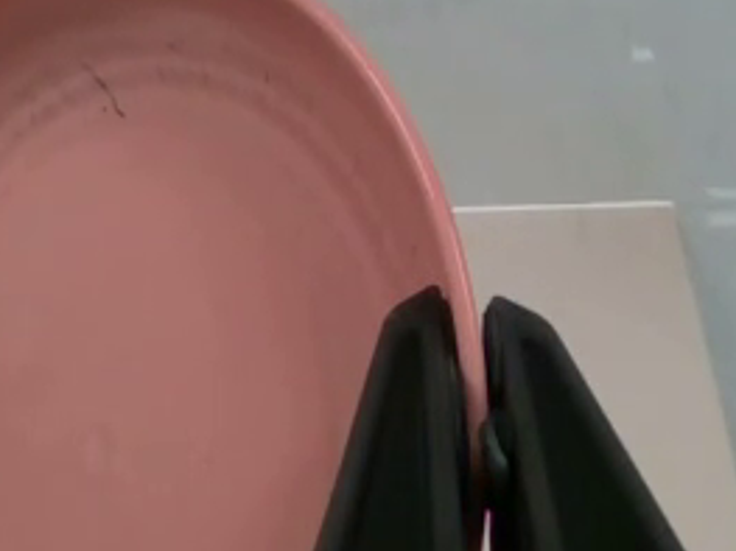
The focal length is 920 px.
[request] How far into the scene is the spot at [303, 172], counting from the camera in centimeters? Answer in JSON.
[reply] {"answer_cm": 15.0}
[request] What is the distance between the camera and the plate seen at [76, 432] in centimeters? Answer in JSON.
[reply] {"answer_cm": 17.0}
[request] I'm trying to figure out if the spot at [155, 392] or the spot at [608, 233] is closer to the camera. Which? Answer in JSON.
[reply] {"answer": "spot at [155, 392]"}
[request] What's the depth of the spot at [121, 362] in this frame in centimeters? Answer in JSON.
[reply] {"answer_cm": 16.8}
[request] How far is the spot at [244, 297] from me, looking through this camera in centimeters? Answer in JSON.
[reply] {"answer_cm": 15.7}
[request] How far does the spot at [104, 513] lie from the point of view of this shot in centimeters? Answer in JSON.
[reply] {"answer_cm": 16.5}
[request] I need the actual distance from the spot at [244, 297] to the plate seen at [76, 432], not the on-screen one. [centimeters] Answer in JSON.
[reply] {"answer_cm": 4.4}
